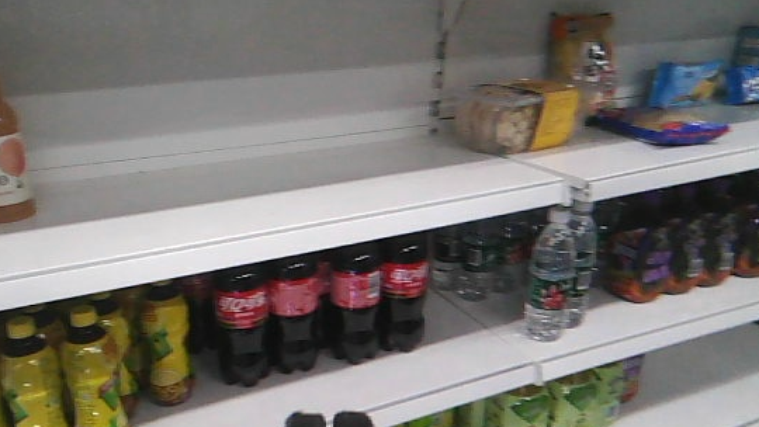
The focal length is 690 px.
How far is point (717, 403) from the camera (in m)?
1.430
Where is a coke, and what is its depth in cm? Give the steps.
Position in the image: (241, 287)
Edges: (219, 325), (265, 324)
Apparent size = √((265 − 219)² + (325 − 324)²) = 46 px
Actual size ≈ 6.6 cm
Distance = focal length × actual size ÷ apparent size = 690 × 6.6 ÷ 46 = 99.0 cm
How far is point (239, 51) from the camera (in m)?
1.047
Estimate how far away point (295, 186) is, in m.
0.972
